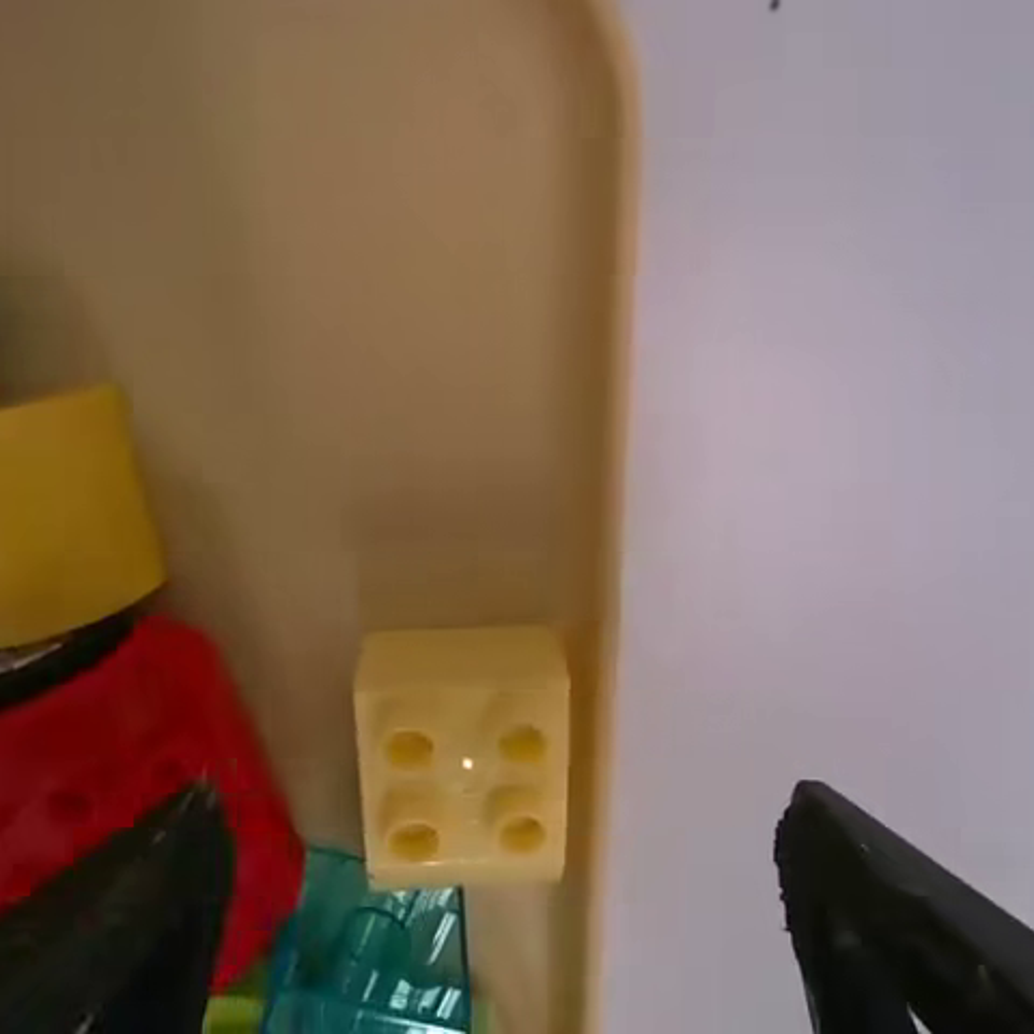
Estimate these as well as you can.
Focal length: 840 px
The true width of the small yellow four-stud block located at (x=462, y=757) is three centimetres.
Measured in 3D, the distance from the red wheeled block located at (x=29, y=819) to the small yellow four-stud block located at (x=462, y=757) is six centimetres.
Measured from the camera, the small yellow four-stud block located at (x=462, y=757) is thirteen centimetres away.
